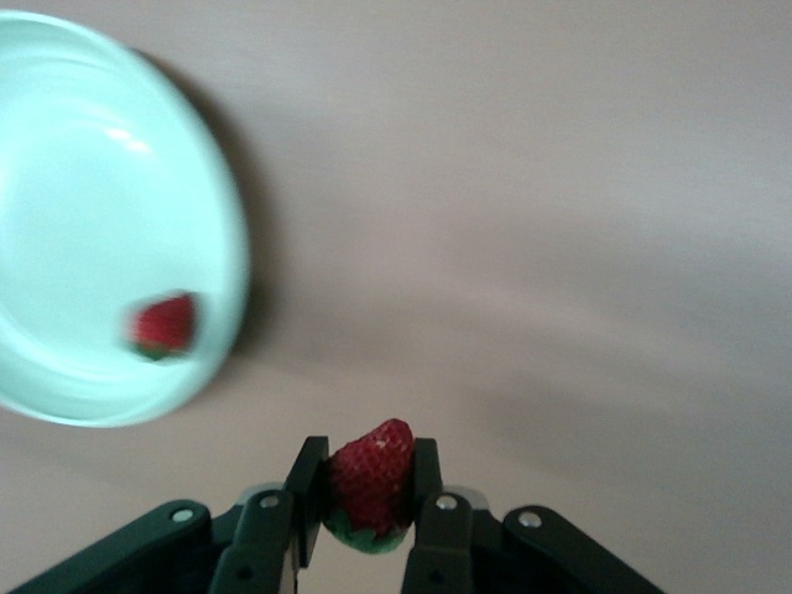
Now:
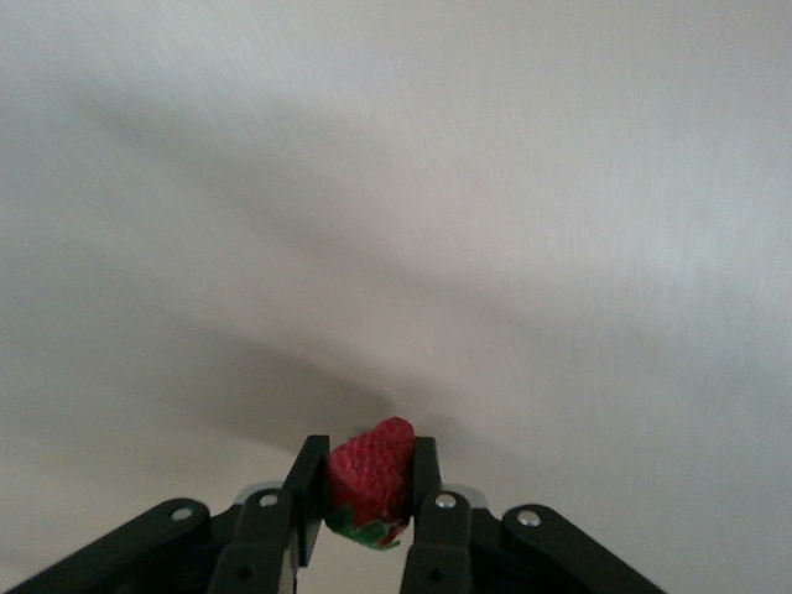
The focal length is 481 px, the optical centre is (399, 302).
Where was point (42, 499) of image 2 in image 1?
out of view
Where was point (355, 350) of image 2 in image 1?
[673, 574]
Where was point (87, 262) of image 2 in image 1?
hidden
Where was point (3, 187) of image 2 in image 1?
hidden
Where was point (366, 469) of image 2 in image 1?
moved
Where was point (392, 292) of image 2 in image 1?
[699, 541]
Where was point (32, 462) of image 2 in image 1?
out of view
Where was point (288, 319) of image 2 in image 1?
[628, 557]
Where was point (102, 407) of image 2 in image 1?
out of view
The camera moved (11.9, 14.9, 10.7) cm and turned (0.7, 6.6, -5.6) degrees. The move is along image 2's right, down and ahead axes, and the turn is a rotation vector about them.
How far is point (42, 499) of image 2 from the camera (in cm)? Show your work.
In image 1: out of view, so can't triangulate
Depth ~ 18.8 cm
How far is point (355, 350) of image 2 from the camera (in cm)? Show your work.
In image 1: (673, 574)
Lens distortion: small
With the camera's turn undone = (673, 574) rotated by (-0.7, -6.6, 5.6) degrees = (579, 589)
Shift in y = 589 - 350 = 239 px
Pixels from centre = 589 - 302 = 287 px
Depth = (focal length * move down - pixels from centre * move ahead) / shift = (481 * 14.9 - 287 * 10.7) / 239 = (7166.9 - 3070.9) / 239 = 4096 / 239 = 17.1 cm
